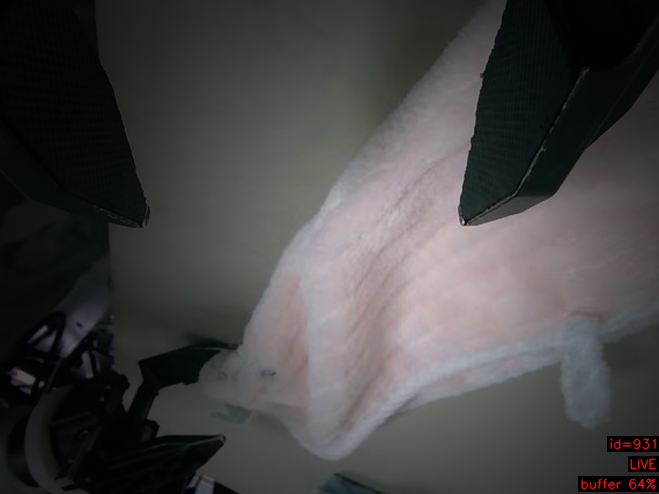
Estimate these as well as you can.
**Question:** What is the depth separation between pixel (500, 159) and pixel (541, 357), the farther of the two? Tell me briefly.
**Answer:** Approximately 10.7 centimeters.

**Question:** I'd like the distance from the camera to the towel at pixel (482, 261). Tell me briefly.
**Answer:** Looks like 16.1 centimeters.

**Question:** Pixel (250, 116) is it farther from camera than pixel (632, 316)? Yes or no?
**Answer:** yes

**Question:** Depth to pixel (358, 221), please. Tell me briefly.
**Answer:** That's 16.1 centimeters.

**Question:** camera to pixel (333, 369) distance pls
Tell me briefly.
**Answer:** It's 20.9 centimeters away.

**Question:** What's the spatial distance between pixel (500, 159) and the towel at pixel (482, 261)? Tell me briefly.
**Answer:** Just about 9.1 centimeters.

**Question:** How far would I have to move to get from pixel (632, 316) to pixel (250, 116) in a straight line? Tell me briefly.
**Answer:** approx 14.4 centimeters

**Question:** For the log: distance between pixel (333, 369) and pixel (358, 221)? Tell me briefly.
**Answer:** Close to 8.2 centimeters.

